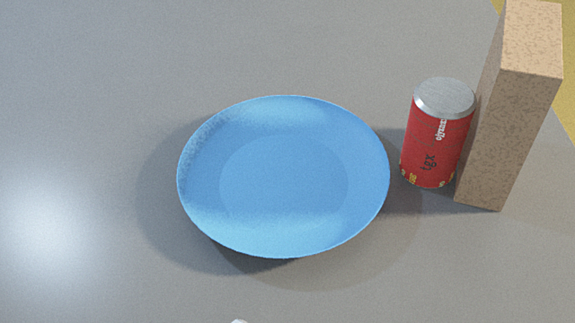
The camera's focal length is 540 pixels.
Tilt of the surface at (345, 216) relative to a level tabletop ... 23 degrees
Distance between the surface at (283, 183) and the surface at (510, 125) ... 26.1 centimetres
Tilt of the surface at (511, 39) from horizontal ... 0 degrees
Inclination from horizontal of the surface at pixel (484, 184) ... 90 degrees
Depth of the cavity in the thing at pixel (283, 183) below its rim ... 2.7 centimetres
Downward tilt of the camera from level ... 49 degrees
